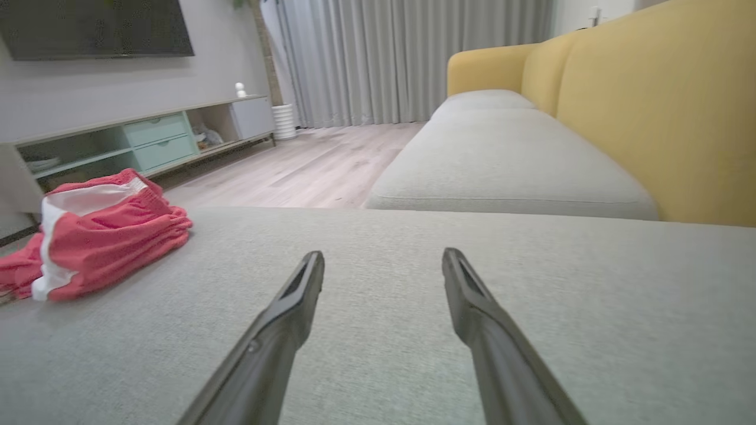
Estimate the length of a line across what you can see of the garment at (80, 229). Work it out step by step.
Physical size ~ 12.7 cm
Endpoints: (57, 188), (111, 285)
Size in the image = sqrt((111 - 57)**2 + (285 - 188)**2) = 111 px
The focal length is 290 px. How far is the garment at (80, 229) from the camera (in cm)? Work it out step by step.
Depth = focal length * physical size / size in the image = 290 * 12.7 / 111 = 33.2 cm
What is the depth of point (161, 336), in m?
0.249
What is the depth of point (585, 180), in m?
0.534
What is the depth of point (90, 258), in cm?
29.8
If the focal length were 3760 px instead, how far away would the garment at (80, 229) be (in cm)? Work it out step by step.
Depth = focal length * physical size / size in the image = 3760 * 12.7 / 111 = 430.2 cm
